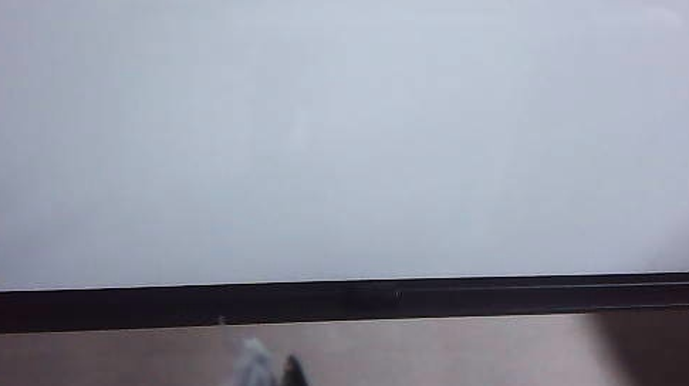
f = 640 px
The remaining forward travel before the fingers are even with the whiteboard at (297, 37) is 30.4 centimeters.
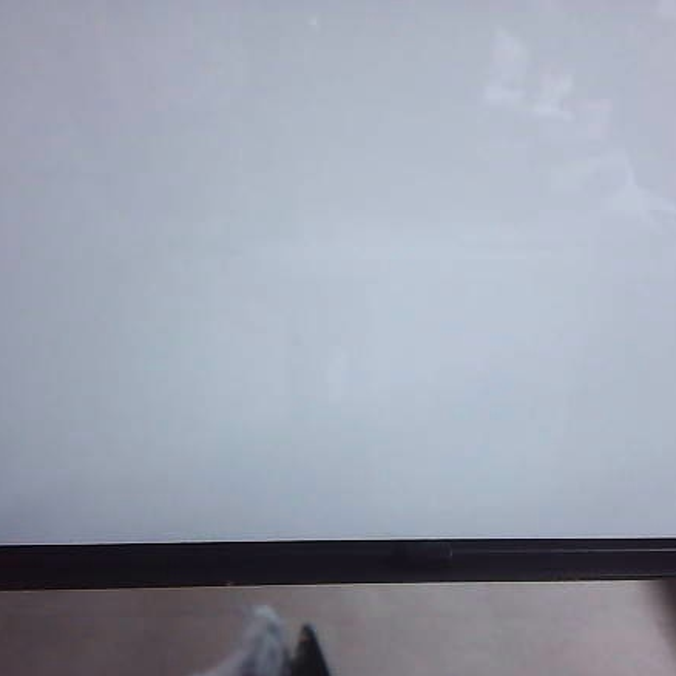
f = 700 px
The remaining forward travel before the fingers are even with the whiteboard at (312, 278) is 30.4 centimeters.
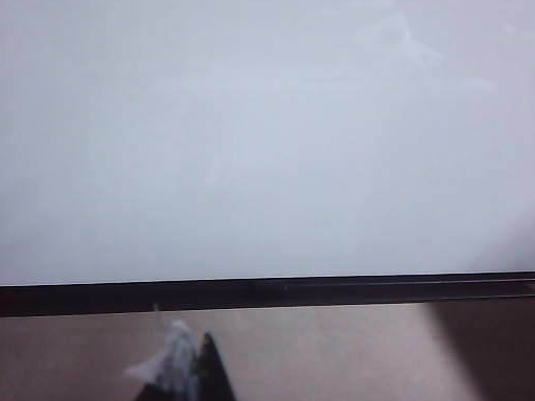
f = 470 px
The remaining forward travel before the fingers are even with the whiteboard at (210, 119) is 30.3 centimeters.
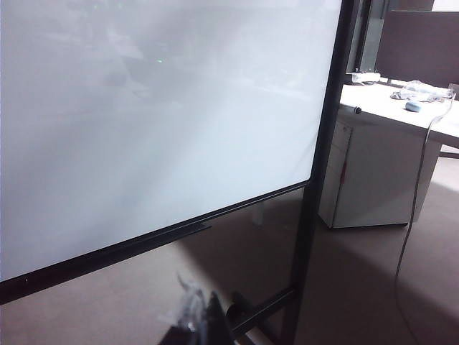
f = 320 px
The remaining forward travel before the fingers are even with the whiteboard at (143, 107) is 36.2 centimeters.
